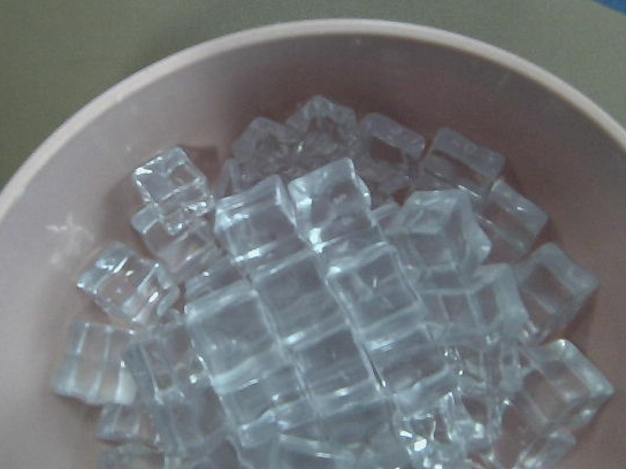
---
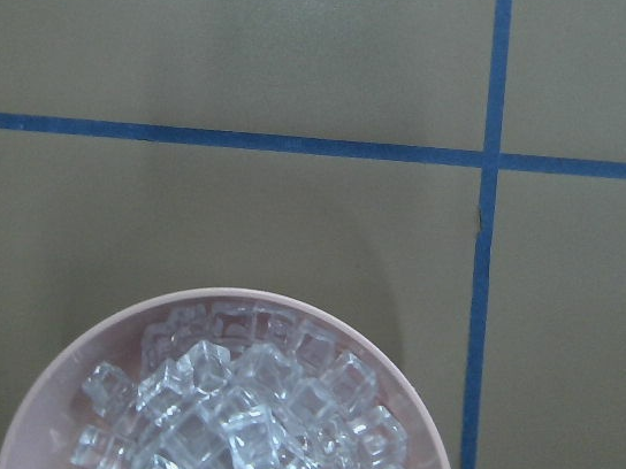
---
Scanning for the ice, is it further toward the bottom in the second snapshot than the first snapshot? Yes.
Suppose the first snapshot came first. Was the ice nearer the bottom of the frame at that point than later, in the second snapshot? No.
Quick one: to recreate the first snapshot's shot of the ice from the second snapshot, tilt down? Yes.
